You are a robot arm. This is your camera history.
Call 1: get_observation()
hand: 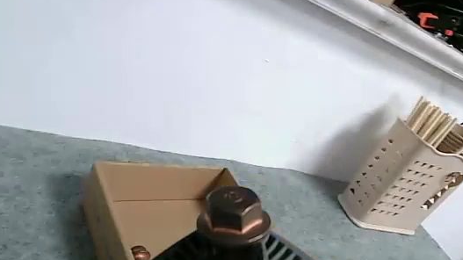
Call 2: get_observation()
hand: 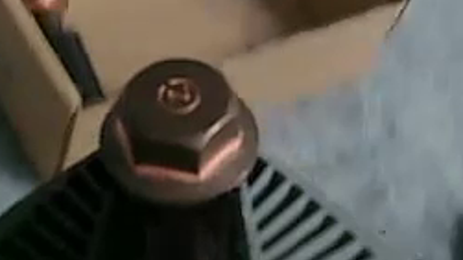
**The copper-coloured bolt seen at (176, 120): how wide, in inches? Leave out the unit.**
0.8

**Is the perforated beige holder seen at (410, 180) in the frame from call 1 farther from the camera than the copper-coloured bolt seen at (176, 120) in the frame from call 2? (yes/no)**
yes

